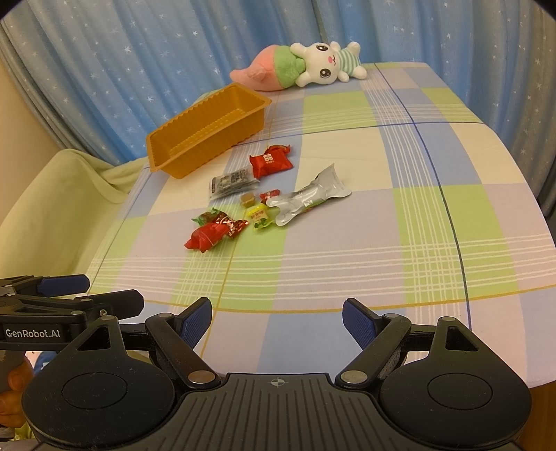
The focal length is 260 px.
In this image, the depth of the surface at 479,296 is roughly 215 millimeters.
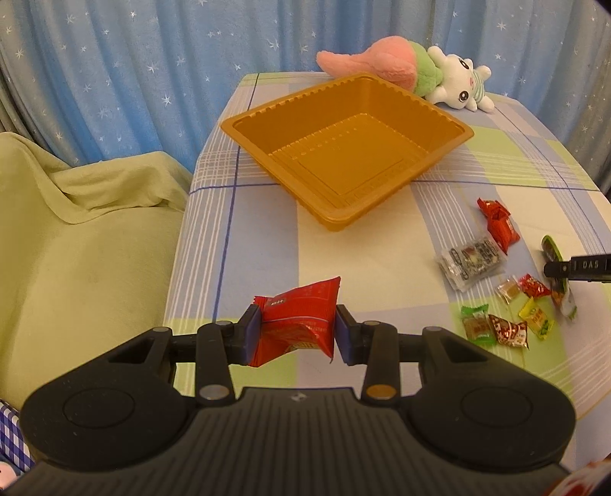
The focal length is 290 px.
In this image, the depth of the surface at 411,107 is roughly 372 millimeters.
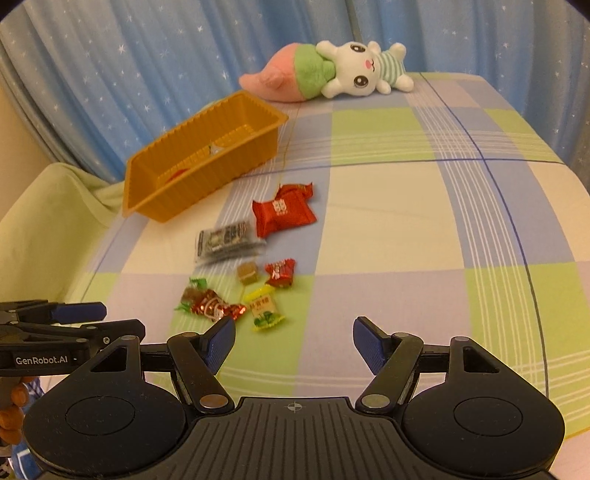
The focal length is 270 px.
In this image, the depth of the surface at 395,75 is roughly 448 millimeters.
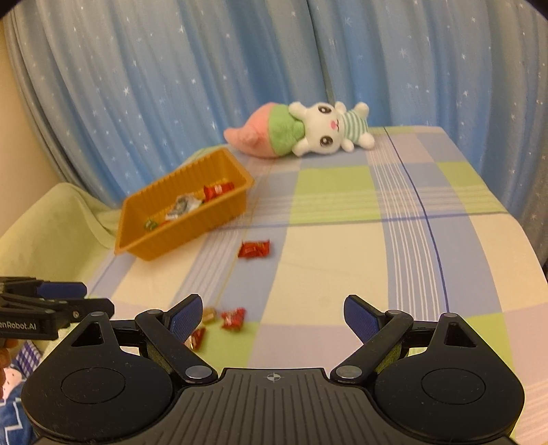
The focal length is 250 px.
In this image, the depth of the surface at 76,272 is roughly 1052 millimeters.
